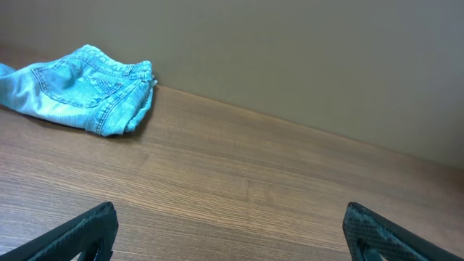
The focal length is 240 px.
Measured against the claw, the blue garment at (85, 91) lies left.
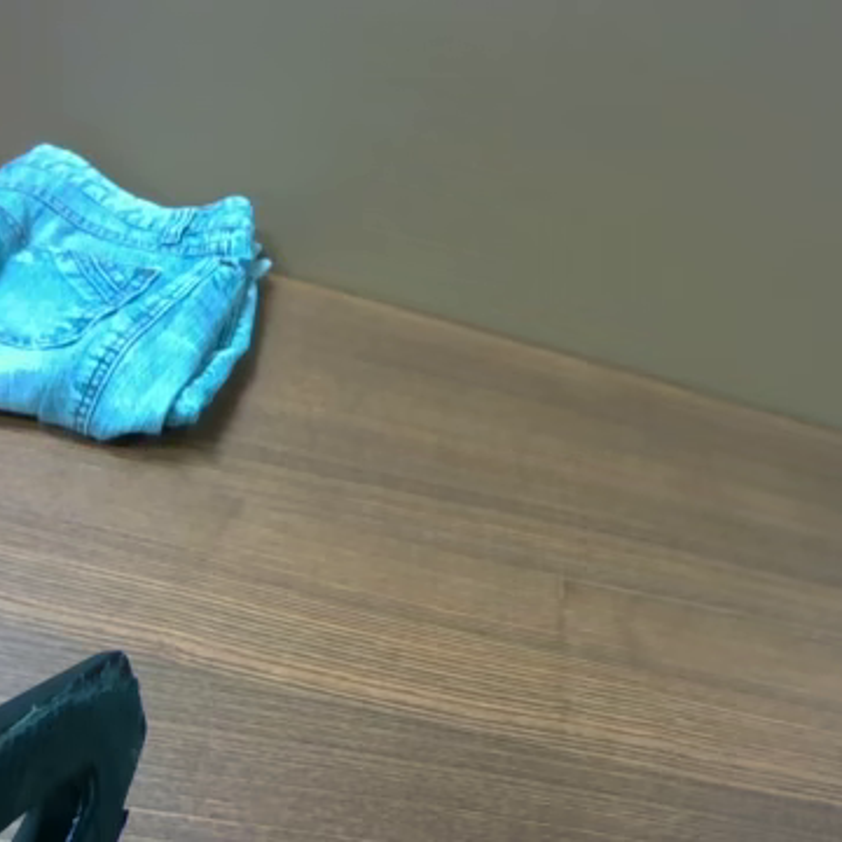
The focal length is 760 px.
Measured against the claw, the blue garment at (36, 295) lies left.
